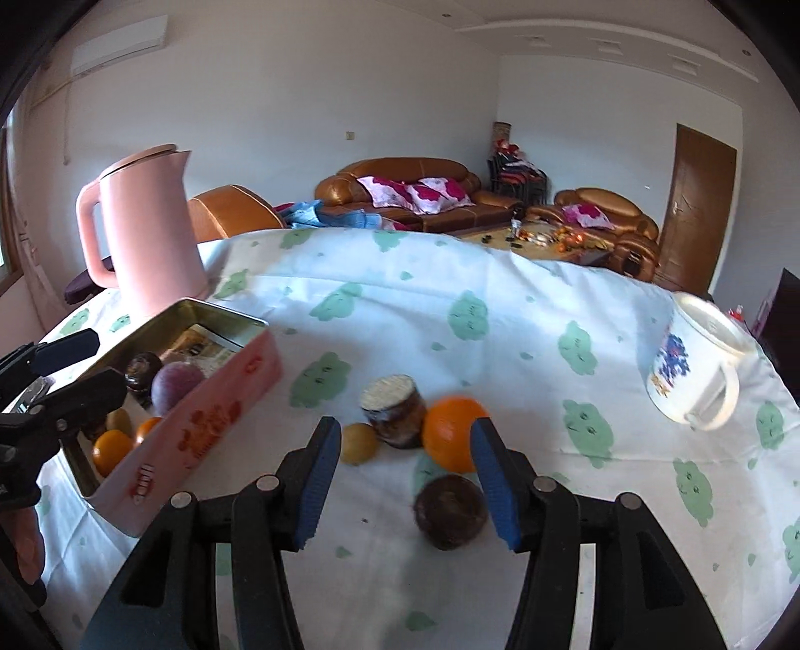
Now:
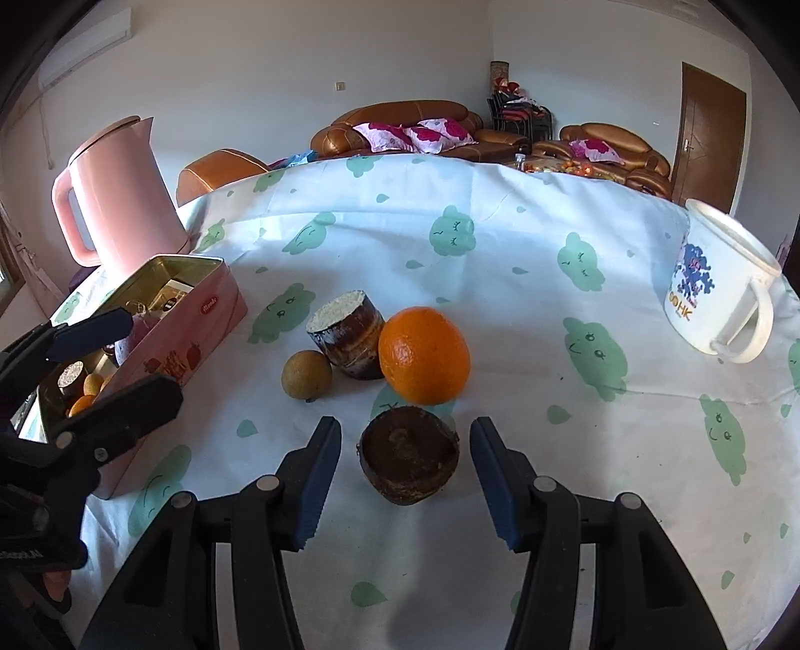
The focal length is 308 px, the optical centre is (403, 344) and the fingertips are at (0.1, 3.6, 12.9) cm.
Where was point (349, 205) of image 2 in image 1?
[375, 279]
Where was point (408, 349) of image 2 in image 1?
[452, 430]
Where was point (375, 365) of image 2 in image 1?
[416, 439]
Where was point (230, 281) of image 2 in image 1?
[273, 344]
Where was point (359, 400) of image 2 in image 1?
[401, 466]
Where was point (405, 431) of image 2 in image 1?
[452, 493]
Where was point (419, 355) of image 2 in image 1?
[460, 436]
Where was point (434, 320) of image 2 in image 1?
[472, 408]
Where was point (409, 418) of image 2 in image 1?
[455, 484]
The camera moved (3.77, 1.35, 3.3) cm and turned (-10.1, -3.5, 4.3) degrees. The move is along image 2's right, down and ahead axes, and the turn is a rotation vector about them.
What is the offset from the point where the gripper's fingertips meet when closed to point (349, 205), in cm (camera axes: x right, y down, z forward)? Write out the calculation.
Match in image 1: (375, 279)
Lens distortion: too large to triangulate
Depth ≈ 30.2 cm
Right of the camera ≈ -5.8 cm
Down from the camera ≈ -14.9 cm
From the fingertips = (right, down, depth) − fingertips = (-5.8, -14.9, 30.2) − (0.1, 3.6, 12.9) = (-5.9, -18.5, 17.3) cm
Between the fingers? no
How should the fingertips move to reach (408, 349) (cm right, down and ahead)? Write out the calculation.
Match in image 1: (452, 430)
Lens distortion: small
With the camera's turn undone = (452, 430) rotated by (10.1, 3.5, -4.3) degrees = (474, 370)
Shift in x = 474 − 408 = 66 px
Pixels from centre = 474 − 403 = 71 px
Depth = (focal length × move right − pixels from centre × move ahead) / shift = (308 × 3.77 − 71 × 3.3) / 66 = (1161.16 − 234.3) / 66 = 926.86 / 66 = 14.0 cm
Right of the camera = (x − centre x) × depth / focal length = (408 − 403) × 14.0 / 308 = 0.2 cm
Down from the camera = (y − centre y) × depth / focal length = (349 − 344) × 14.0 / 308 = 0.2 cm
From the fingertips = (right, down, depth) − fingertips = (0.2, 0.2, 14.0) − (0.1, 3.6, 12.9) = (0.1, -3.4, 1.1) cm
Between the fingers? no
